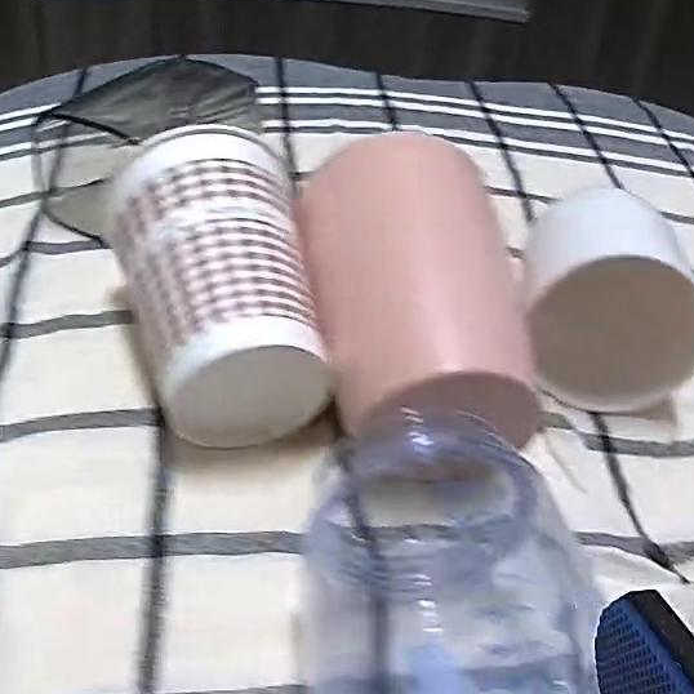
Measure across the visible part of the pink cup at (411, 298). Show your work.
Real size ≈ 6.5 cm
Edges: (319, 319), (514, 275)
Size in pixels = √((514 − 319)² + (319 − 275)²) = 200 px
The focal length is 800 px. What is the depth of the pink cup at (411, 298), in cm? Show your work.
Depth = focal length × real size / size in pixels = 800 × 6.5 / 200 = 26.0 cm
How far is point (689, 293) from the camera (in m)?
0.237
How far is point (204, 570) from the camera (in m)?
0.223
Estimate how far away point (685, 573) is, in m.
0.223
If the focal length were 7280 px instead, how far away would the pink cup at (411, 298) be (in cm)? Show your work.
Depth = focal length × real size / size in pixels = 7280 × 6.5 / 200 = 236.6 cm
